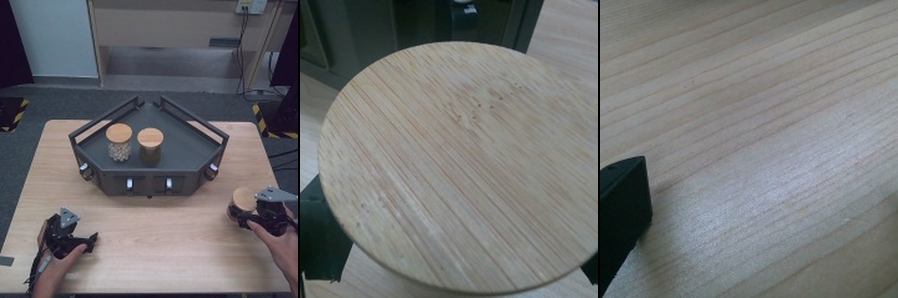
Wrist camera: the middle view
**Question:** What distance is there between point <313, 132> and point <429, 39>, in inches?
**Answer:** They're about 4.8 in apart.

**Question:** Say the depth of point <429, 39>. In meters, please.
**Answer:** It's about 0.193 m away.

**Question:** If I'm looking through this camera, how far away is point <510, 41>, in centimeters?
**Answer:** I'd say 21.5 cm.

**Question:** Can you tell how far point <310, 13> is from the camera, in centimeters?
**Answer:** Close to 17.3 cm.

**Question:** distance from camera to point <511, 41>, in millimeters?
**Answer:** Maybe 216 mm.

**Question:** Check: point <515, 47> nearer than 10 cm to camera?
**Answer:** No

